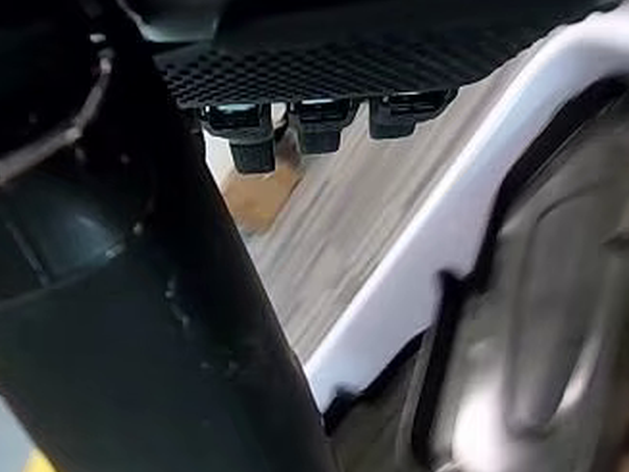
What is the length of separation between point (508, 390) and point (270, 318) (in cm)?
34.4

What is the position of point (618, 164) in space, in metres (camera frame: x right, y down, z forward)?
(0.200, -0.046, 0.420)

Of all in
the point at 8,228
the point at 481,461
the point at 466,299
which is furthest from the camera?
the point at 466,299

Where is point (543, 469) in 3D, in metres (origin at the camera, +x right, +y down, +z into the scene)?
(0.132, 0.135, 0.341)

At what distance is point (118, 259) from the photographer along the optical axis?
5.9 centimetres

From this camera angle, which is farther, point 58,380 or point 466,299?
point 466,299

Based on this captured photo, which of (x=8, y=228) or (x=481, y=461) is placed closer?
(x=8, y=228)

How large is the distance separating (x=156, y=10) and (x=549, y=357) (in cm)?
36.3

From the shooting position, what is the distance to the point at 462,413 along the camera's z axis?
1.335 feet

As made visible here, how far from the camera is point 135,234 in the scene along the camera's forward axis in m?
0.06

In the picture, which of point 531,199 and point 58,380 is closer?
point 58,380

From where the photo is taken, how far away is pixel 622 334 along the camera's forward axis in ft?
1.17

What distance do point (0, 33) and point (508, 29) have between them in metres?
0.05

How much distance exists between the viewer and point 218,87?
0.286 feet

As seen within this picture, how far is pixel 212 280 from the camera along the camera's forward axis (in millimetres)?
67

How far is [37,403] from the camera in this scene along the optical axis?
0.213 ft

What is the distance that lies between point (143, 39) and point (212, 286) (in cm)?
2.7

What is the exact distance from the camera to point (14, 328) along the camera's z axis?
59 millimetres

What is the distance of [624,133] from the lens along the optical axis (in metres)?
0.43

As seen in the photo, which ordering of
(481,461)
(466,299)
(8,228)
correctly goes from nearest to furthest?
(8,228)
(481,461)
(466,299)

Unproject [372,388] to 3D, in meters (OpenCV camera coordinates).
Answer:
(0.053, 0.143, 0.548)
